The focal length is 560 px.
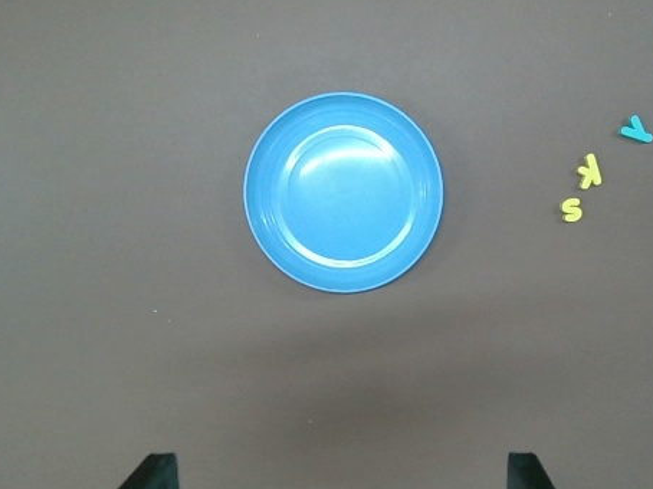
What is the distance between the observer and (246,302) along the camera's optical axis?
23.51 inches

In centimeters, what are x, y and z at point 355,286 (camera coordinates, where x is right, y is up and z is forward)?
(3.1, -4.3, 56.6)

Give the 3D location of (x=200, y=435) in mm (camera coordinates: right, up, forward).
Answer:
(-135, -206, 613)

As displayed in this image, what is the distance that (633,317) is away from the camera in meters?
0.568

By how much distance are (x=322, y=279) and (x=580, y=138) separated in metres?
0.304

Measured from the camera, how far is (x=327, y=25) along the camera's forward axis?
56.8 cm

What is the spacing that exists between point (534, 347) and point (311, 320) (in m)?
0.241

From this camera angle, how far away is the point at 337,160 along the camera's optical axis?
571 millimetres

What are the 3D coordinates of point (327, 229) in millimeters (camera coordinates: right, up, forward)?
(2, 15, 576)

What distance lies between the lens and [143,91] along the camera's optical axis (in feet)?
1.923

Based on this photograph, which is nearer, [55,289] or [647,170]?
[647,170]

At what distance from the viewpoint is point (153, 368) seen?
61.0 centimetres

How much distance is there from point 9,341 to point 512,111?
0.582 metres

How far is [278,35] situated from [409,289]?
0.292 m

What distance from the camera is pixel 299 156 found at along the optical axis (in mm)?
572

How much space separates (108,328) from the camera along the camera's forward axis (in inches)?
24.02

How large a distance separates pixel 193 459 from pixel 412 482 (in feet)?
0.787

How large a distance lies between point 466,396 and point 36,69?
0.558m

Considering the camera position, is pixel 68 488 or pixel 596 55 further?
pixel 68 488

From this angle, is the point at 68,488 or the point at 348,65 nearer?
the point at 348,65

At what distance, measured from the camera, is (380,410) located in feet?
1.954
